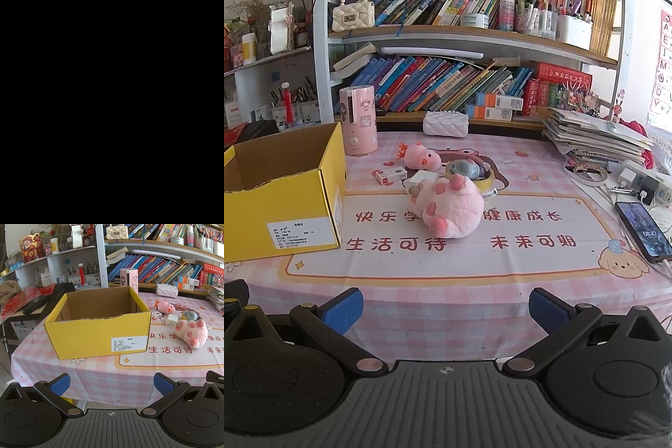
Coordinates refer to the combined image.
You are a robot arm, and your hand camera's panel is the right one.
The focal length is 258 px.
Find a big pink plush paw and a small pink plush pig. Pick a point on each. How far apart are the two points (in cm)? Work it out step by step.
Big pink plush paw: pixel (450, 210), depth ≈ 31.2 cm
Small pink plush pig: pixel (421, 157), depth ≈ 48.0 cm
Difference in the image plane ≈ 12.7 cm
Depth difference = 48.0 - 31.2 = 16.8 cm
Distance = √(difference in the image plane² + depth difference²) = √(12.7² + 16.8²) = 21.1 cm
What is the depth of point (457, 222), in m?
0.32
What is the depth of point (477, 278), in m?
0.30
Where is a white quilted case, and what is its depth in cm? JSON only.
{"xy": [445, 123], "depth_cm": 64.7}
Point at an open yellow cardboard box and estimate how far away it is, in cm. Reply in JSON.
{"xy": [268, 213], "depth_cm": 26.2}
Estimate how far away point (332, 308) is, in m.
0.10
